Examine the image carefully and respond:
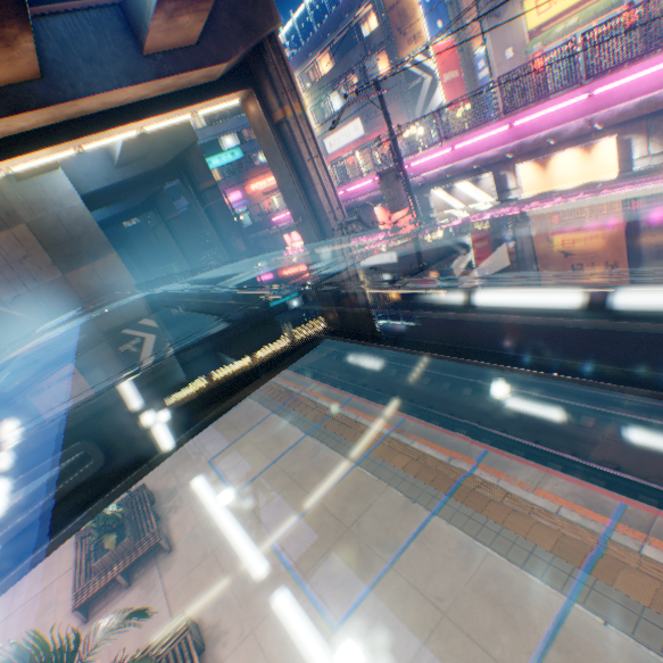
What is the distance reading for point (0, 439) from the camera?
1932cm

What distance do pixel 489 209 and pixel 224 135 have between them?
166ft

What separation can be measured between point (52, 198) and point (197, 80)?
11.4m

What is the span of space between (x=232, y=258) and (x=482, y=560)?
28.1 meters

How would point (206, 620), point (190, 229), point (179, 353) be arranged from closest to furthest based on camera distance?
point (179, 353)
point (206, 620)
point (190, 229)

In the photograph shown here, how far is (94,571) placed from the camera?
1064cm

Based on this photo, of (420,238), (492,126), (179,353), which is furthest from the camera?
(492,126)

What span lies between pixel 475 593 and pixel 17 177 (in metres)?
25.1

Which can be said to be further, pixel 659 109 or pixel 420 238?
pixel 659 109

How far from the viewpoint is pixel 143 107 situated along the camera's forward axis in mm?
14295

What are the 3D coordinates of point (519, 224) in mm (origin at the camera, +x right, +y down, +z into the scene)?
(2092, -1189, 4105)

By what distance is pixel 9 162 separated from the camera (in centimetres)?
1238

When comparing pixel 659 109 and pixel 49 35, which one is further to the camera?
pixel 49 35

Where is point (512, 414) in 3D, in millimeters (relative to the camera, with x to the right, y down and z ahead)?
(5999, 2768, 12019)

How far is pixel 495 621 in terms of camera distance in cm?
625

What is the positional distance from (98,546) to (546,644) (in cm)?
1228

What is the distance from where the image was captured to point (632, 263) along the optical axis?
11.5m

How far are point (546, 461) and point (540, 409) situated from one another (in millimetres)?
2149

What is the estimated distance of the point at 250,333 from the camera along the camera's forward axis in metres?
2.53

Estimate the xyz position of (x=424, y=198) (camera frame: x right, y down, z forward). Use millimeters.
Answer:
(4045, -5766, 16013)

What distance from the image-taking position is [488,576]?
6.93 metres

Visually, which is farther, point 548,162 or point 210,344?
point 548,162

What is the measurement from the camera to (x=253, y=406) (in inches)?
682
